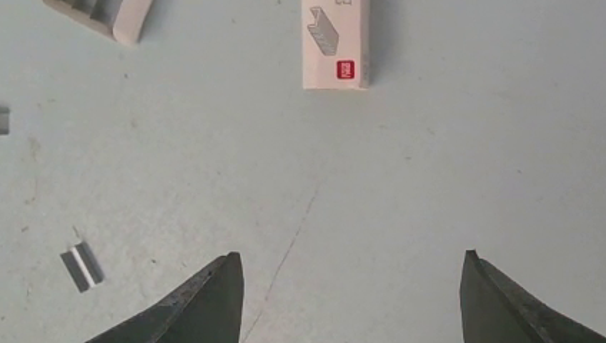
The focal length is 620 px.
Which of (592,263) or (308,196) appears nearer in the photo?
(592,263)

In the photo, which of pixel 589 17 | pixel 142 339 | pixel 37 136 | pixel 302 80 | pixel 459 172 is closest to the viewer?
pixel 142 339

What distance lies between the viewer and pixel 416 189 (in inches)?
11.77

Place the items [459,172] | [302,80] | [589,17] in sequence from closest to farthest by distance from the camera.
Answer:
1. [589,17]
2. [459,172]
3. [302,80]

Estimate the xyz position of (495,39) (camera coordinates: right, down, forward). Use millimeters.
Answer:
(88, -61, 279)

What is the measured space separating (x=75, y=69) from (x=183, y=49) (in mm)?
70

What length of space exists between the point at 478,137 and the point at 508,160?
0.018 meters

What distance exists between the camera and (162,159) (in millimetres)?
347

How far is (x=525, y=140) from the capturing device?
279 mm

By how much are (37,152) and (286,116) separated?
15.8 centimetres

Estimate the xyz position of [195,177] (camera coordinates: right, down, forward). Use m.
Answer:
(-0.058, 0.004, 0.341)

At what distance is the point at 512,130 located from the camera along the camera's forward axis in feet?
0.920

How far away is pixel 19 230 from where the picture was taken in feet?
1.272

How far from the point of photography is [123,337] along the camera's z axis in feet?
0.314

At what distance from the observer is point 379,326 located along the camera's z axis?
31.3 centimetres

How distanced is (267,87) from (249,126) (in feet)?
0.074

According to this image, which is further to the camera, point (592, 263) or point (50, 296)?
point (50, 296)

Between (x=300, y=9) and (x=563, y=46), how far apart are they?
0.415 ft

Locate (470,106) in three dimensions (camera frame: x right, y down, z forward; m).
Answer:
(0.079, -0.031, 0.286)

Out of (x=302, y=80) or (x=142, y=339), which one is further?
(x=302, y=80)

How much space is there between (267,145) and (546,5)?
0.151 metres

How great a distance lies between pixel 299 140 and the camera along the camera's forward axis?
0.318m

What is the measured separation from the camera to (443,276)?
29.9 cm
